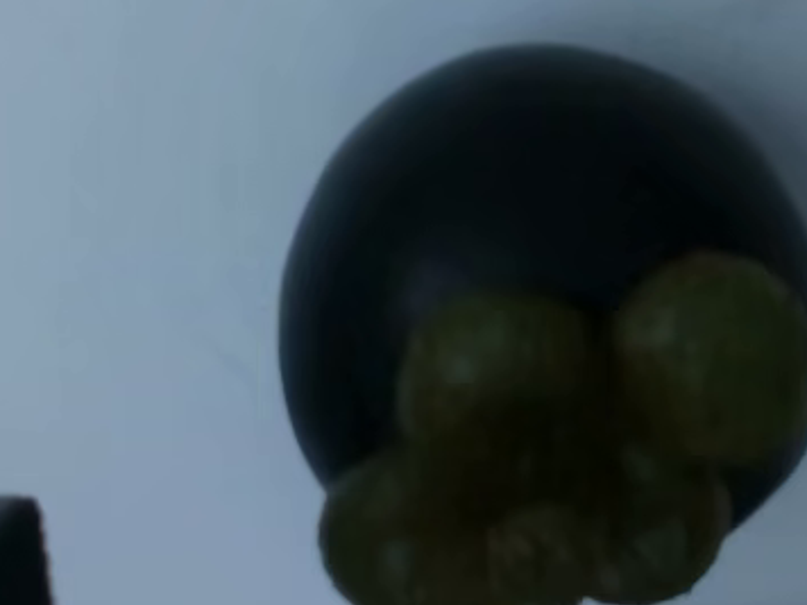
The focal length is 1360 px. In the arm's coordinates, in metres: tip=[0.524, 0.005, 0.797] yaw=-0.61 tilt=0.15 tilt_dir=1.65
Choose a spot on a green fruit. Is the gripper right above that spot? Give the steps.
Green fruit: at (717, 359)
Where the gripper would land: (528, 527)
Error right in the picture ≈ 0.016 m
Error up in the picture ≈ 0.015 m
Picture right, in the arm's axes = (cos(yaw), sin(yaw)) = (cos(-0.61), sin(-0.61)) = (0.820, -0.573)
Picture up, in the arm's axes = (-sin(yaw), cos(yaw)) = (0.573, 0.820)
Move = error right × picture right + error up × picture up = 0.016 × (0.820, -0.573) + 0.015 × (0.573, 0.820) = (0.022, 0.003) m
Target = tip + move = (0.524, 0.005) + (0.022, 0.003) = (0.546, 0.008) m
Length of the move = √(0.022² + 0.003²) = 0.022 m
Lined up (within 0.02 m)? 0.022 ≥ 0.02, so no
